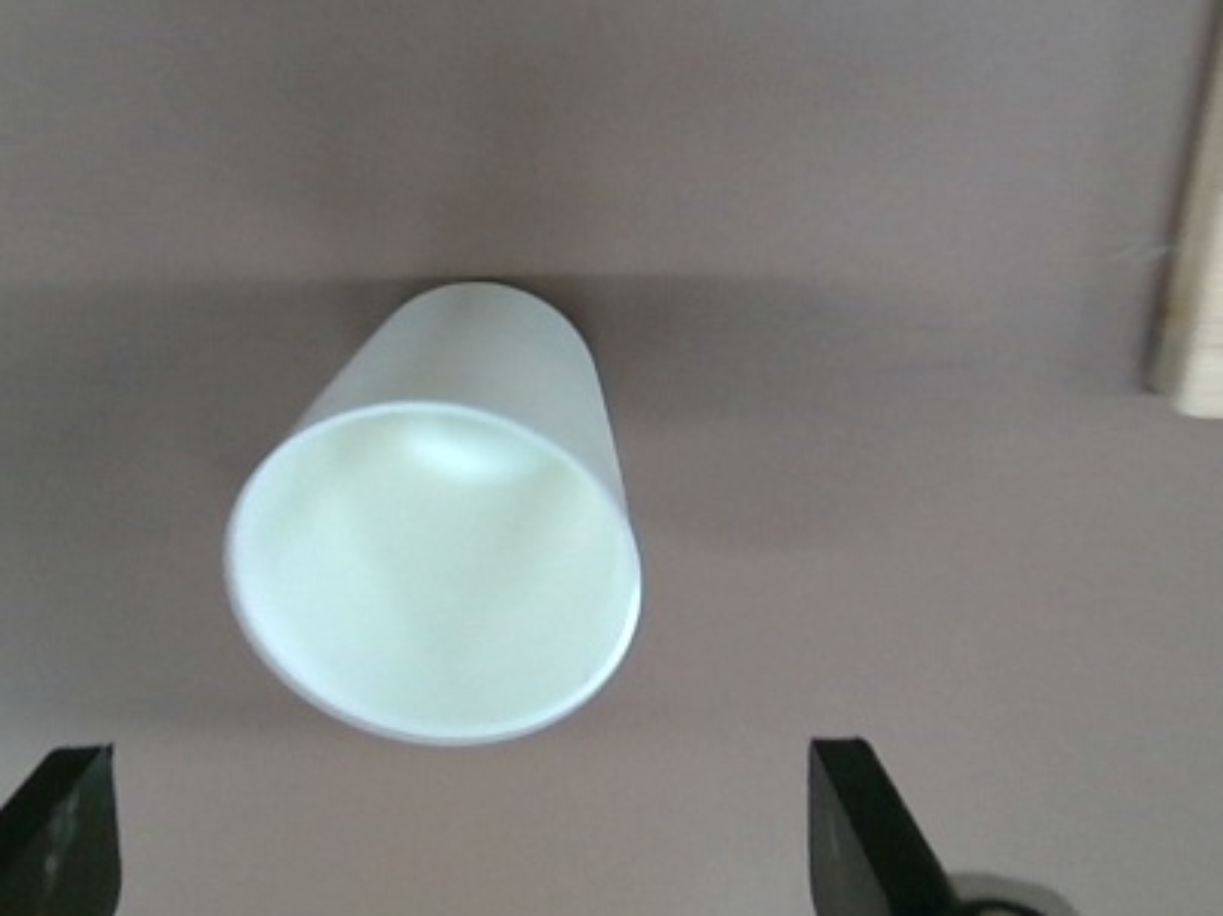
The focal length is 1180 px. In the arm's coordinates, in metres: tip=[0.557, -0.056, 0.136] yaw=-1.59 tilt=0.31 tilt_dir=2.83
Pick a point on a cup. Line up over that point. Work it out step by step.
Cup: at (450, 538)
Where the gripper would land: (539, 361)
Offset right in the image ≈ -0.017 m
Offset up in the image ≈ -0.027 m
Image right, in the arm's axes = (cos(yaw), sin(yaw)) = (cos(-1.59), sin(-1.59)) = (-0.019, -1.000)
Image up, in the arm's axes = (-sin(yaw), cos(yaw)) = (1.000, -0.019)
Move = offset right * image right + offset up * image up = -0.017 * (-0.019, -1.000) + (-0.027) * (1.000, -0.019) = (-0.027, 0.018) m
Target = tip + move = (0.557, -0.056) + (-0.027, 0.018) = (0.530, -0.038) m
Distance to move = sqrt((-0.027)^2 + 0.018^2) = 0.032 m
Lined up before the move (within 0.02 m)? 0.032 >= 0.02, so no
